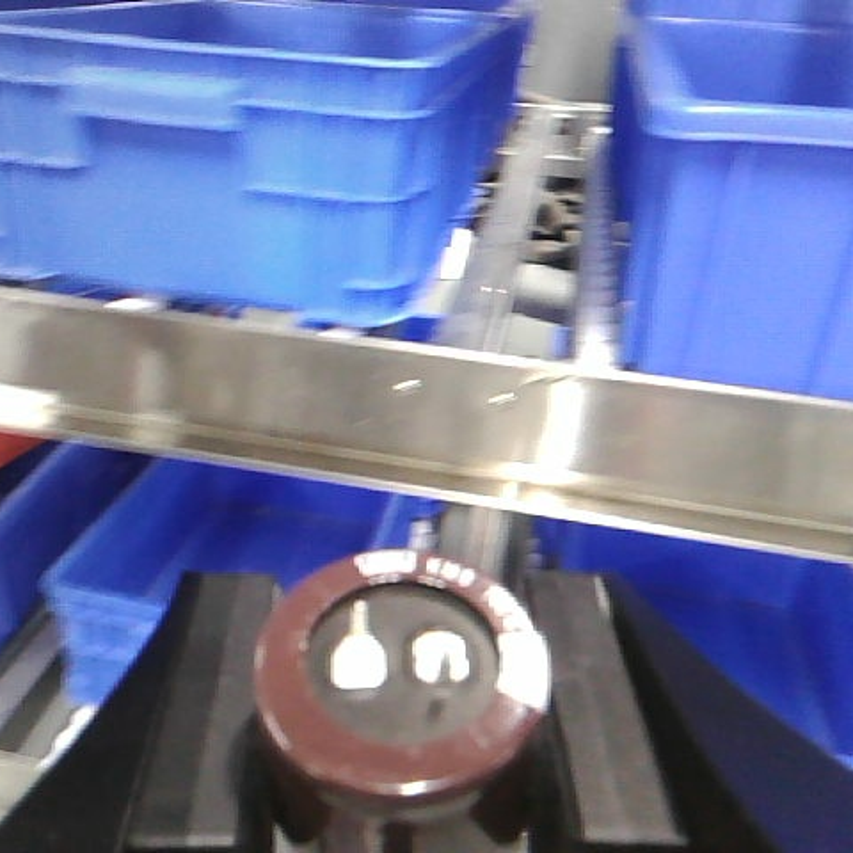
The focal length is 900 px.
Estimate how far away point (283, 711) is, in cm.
8.8
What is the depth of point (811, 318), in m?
0.48
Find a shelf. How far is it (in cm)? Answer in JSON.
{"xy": [363, 406], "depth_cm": 53.8}
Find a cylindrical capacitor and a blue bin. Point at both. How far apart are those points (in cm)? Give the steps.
Cylindrical capacitor: at (404, 665), depth ≈ 9.5 cm
Blue bin: at (247, 518), depth ≈ 122.2 cm
Difference in the image plane ≈ 24.6 cm
Depth difference = 122.2 − 9.5 = 112.7 cm
Distance = √(difference in the image plane² + depth difference²) = √(24.6² + 112.7²) = 115.4 cm
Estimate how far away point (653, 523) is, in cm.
53.3
